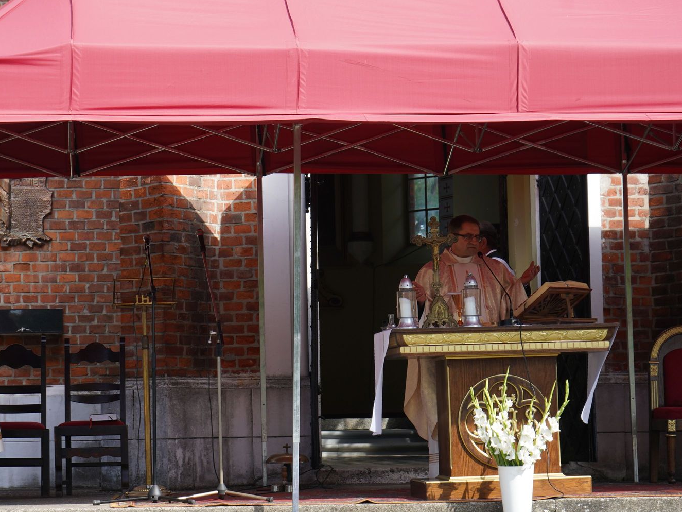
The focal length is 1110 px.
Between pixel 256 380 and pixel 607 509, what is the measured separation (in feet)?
10.8

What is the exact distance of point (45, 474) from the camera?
738 centimetres

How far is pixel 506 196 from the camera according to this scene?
941 cm

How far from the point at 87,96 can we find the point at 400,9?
1.81m

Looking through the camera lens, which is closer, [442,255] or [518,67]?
[518,67]

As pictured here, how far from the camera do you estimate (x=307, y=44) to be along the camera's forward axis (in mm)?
5705

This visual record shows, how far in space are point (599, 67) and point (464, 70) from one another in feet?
2.35

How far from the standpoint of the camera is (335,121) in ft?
21.3

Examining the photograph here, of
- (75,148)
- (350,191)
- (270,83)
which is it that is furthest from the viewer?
(350,191)

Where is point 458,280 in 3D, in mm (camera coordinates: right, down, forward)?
(797, 170, 7581)

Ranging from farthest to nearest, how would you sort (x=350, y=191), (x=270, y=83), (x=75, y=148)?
1. (x=350, y=191)
2. (x=75, y=148)
3. (x=270, y=83)

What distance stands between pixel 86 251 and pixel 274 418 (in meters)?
1.99

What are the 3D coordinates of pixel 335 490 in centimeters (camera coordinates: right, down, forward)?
(-3, 155, 730)

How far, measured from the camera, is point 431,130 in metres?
7.66

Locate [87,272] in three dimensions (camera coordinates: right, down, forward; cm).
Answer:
(-200, 13, 865)

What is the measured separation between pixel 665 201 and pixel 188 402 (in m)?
4.11

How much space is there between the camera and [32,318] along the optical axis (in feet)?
27.8

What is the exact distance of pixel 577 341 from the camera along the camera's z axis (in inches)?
255

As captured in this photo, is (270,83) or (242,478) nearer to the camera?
(270,83)

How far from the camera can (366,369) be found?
13283mm

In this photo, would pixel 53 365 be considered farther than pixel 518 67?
Yes

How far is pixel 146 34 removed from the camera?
18.6 ft

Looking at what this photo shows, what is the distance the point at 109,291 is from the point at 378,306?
5325 mm
